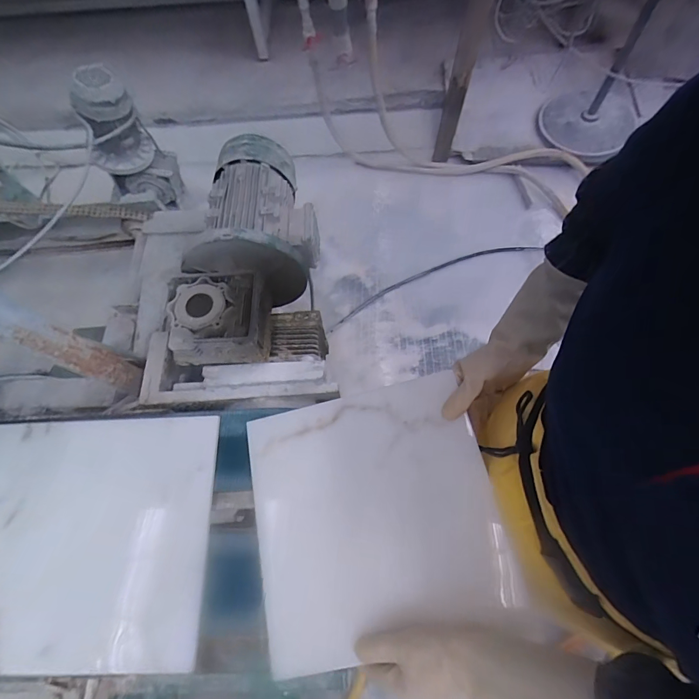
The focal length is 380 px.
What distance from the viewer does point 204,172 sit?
1691 mm

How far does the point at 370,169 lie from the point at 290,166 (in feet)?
3.577

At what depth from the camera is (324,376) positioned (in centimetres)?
60.0

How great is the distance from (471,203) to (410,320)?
597 mm

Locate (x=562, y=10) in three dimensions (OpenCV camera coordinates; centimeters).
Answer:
(61.1, -97.2, 107.8)

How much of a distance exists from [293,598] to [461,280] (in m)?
1.217

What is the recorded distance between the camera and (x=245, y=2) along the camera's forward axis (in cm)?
162.6

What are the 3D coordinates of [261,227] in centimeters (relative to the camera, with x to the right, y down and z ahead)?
(-13.6, -18.9, 58.2)

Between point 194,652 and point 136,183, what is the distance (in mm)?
1293

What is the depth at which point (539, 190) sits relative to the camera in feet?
5.036

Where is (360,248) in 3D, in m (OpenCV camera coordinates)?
(0.046, -0.422, 1.578)

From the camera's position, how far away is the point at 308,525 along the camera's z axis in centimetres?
50.6

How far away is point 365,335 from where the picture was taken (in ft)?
4.611

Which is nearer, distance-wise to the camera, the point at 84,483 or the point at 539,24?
the point at 84,483

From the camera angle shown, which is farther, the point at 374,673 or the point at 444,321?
the point at 444,321

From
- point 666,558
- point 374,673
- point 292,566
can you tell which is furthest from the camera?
point 292,566

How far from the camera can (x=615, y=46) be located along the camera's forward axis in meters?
1.441

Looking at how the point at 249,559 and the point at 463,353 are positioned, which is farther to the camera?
the point at 463,353

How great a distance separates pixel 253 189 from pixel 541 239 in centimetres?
131.0

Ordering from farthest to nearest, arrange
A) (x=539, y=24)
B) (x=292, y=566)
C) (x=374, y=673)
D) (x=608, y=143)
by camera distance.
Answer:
(x=608, y=143)
(x=539, y=24)
(x=292, y=566)
(x=374, y=673)

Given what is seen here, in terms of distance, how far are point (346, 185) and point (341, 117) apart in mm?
462

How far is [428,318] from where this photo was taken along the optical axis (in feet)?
4.625

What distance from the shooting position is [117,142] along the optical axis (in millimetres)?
1110
